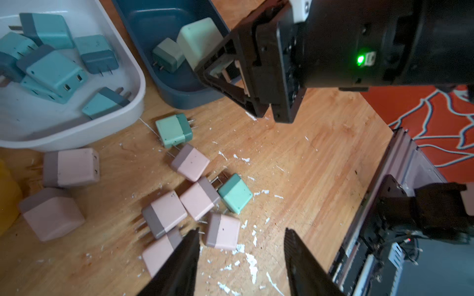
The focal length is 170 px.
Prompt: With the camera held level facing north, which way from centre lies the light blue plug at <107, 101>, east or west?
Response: west

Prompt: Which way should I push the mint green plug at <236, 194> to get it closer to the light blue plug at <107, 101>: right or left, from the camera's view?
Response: left

